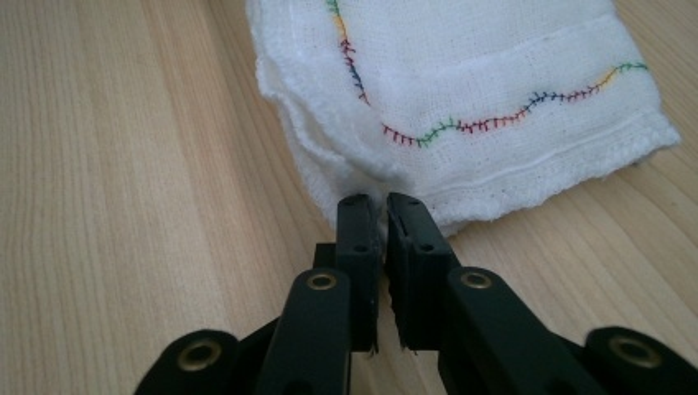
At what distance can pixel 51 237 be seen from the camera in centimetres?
11.2

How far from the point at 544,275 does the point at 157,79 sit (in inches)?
6.23

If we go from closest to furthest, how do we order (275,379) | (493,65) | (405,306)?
(275,379) → (405,306) → (493,65)

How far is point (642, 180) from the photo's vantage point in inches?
5.25

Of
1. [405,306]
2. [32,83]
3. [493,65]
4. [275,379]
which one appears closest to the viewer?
[275,379]

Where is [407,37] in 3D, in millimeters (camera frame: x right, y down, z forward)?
(18, -48, 107)

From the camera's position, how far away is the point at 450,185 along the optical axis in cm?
9.5

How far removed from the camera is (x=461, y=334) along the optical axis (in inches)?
2.43

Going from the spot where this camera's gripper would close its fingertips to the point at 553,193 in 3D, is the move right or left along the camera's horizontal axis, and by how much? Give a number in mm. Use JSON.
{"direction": "right", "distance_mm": 49}

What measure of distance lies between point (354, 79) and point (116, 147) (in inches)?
3.56

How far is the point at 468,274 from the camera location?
69 mm

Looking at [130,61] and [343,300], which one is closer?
[343,300]

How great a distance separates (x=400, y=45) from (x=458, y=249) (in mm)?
66

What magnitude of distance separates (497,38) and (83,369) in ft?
0.502

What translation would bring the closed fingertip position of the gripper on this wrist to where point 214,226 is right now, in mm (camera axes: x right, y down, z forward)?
(-52, 3, 4)

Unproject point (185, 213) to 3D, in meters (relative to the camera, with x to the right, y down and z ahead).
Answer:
(-0.054, 0.005, 0.118)

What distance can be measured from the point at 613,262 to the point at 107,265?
163mm

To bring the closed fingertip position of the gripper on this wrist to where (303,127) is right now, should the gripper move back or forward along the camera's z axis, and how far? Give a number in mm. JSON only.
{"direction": "back", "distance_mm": 21}

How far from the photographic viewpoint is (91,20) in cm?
15.2

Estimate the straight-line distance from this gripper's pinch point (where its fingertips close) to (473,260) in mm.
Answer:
35

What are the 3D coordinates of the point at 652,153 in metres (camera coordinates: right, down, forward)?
(0.107, -0.015, 0.125)

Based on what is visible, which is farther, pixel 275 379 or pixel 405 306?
pixel 405 306

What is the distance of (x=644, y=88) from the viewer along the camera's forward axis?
0.377 ft

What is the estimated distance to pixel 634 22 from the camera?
170 mm

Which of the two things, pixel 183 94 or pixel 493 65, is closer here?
pixel 493 65

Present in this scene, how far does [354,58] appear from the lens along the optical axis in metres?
0.099

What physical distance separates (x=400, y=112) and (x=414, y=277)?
4.8 cm
